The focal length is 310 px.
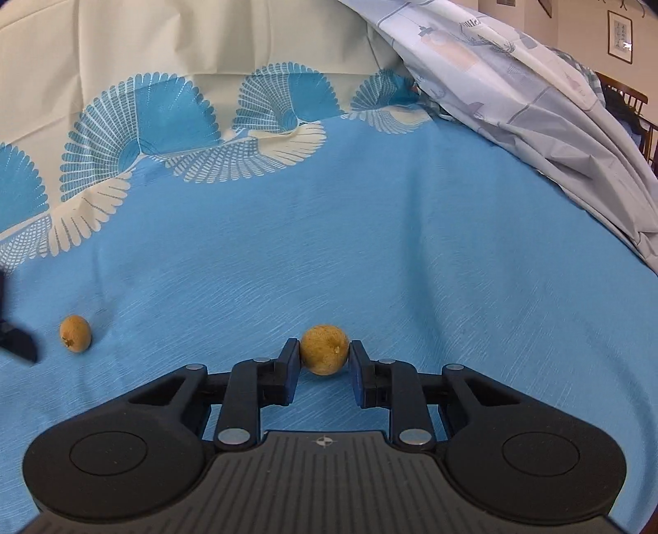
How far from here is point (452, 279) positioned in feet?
0.625

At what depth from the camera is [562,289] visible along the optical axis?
0.183m

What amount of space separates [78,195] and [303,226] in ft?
0.899

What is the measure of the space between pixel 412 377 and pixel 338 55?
64.4 cm

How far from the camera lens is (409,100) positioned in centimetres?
65.6

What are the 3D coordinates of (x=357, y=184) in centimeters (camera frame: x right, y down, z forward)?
(3.3, -9.3, 30.6)

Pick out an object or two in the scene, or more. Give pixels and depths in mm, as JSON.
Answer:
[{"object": "small round tan fruit", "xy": [324, 348], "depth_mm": 126}, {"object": "blue cloth", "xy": [411, 255], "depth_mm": 218}, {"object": "pale grey printed sheet", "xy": [534, 95], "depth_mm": 401}]

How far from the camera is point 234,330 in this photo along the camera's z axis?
0.557ft

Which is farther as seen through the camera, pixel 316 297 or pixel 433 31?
pixel 433 31

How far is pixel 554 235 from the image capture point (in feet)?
0.783

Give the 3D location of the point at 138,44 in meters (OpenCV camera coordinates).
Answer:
(-0.272, -0.336, 0.288)

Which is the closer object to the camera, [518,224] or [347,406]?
[347,406]

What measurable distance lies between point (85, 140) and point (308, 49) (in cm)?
42.5

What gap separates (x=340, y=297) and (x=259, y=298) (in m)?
0.051

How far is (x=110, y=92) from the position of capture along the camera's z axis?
11.71 inches

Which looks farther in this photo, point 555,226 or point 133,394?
point 555,226

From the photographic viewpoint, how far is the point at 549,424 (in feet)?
0.168

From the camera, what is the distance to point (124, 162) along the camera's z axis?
34.7 cm
